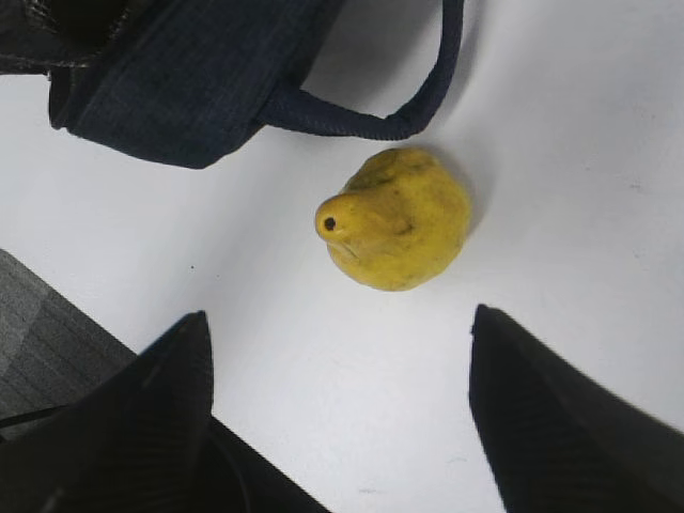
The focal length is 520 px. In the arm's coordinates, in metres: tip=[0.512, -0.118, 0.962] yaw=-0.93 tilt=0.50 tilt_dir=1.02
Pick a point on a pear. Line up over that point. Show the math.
Pear: at (392, 230)
Where the gripper would land: (391, 296)
Offset right in the picture ≈ 0.004 m
Offset up in the picture ≈ 0.032 m
Picture right, in the arm's axes = (cos(yaw), sin(yaw)) = (cos(-0.93), sin(-0.93)) = (0.598, -0.802)
Picture up, in the arm's axes = (-sin(yaw), cos(yaw)) = (0.802, 0.598)
Move = offset right × picture right + offset up × picture up = 0.004 × (0.598, -0.802) + 0.032 × (0.802, 0.598) = (0.028, 0.016) m
New position = tip + move = (0.512, -0.118) + (0.028, 0.016) = (0.540, -0.102) m
Length of the move = √(0.028² + 0.016²) = 0.032 m
Lined up before the move (within 0.02 m)? 0.032 ≥ 0.02, so no
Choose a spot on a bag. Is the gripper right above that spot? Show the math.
Bag: at (196, 74)
Where the gripper would land: (391, 296)
Offset right in the picture ≈ -0.048 m
Offset up in the picture ≈ 0.076 m
Picture right, in the arm's axes = (cos(yaw), sin(yaw)) = (cos(-0.93), sin(-0.93)) = (0.598, -0.802)
Picture up, in the arm's axes = (-sin(yaw), cos(yaw)) = (0.802, 0.598)
Move = offset right × picture right + offset up × picture up = -0.048 × (0.598, -0.802) + 0.076 × (0.802, 0.598) = (0.032, 0.084) m
New position = tip + move = (0.512, -0.118) + (0.032, 0.084) = (0.544, -0.034) m
Length of the move = √(0.032² + 0.084²) = 0.090 m
Lined up (within 0.02 m)? 0.090 ≥ 0.02, so no
